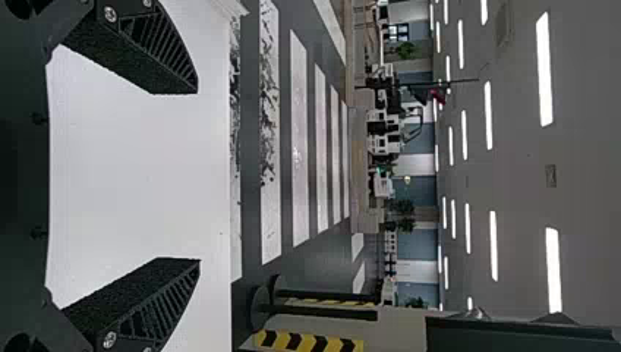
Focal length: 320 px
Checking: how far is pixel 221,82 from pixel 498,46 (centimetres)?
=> 593.2 cm
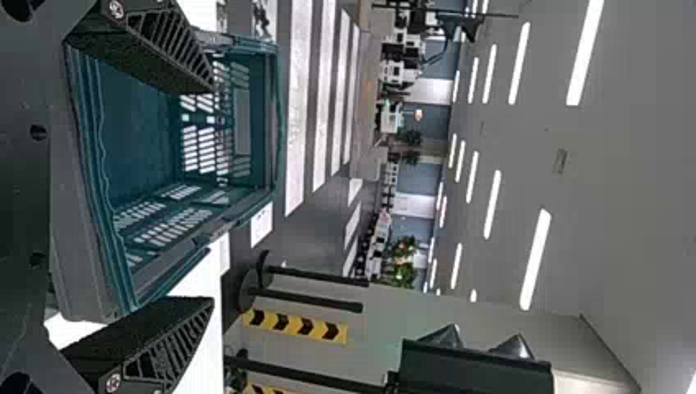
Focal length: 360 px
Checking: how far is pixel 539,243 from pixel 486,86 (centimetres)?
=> 517.1 cm
